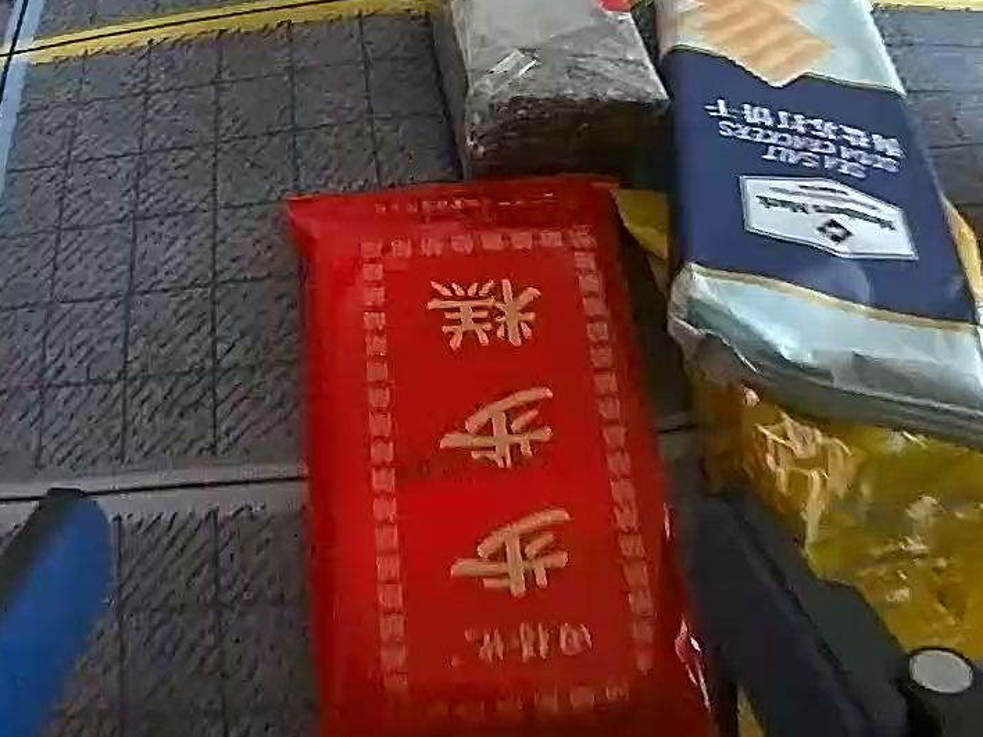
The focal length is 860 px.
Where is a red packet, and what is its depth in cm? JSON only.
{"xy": [496, 623], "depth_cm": 11.2}
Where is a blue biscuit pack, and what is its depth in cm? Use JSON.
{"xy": [821, 285], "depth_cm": 11.4}
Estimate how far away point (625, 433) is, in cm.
12.7
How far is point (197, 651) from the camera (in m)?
0.121
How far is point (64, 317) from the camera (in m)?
0.150
